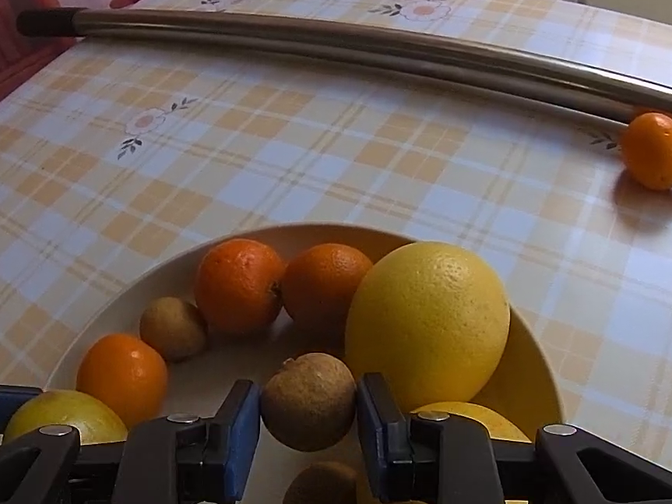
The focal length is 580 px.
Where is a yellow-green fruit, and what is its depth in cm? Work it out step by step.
Location: (427, 317)
Endpoints: (363, 278), (493, 371)
Size in pixels = √((493 - 363)² + (371 - 278)²) = 160 px
Physical size ≈ 5.4 cm
Depth = focal length × physical size / size in pixels = 580 × 5.4 / 160 = 19.6 cm
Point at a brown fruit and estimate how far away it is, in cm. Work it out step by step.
Location: (311, 394)
Endpoints: (307, 354), (307, 451)
Size in pixels = 451 - 354 = 97 px
Physical size ≈ 2.3 cm
Depth = focal length × physical size / size in pixels = 580 × 2.3 / 97 = 13.8 cm
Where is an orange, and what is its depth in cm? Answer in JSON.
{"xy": [121, 370], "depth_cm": 20.9}
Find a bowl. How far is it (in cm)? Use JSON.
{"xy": [518, 391], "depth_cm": 18.8}
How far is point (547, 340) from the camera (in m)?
0.222
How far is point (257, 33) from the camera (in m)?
0.409
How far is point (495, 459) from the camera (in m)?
0.081
